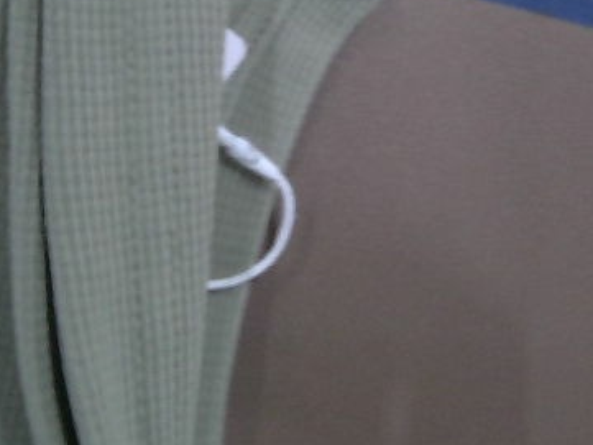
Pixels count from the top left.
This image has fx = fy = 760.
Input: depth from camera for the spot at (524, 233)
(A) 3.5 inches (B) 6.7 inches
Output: B
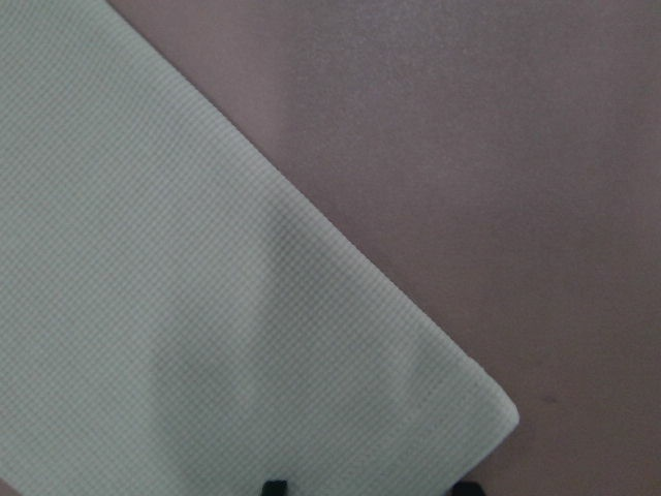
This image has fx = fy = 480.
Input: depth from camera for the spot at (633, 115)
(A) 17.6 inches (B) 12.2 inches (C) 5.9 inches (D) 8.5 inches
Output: C
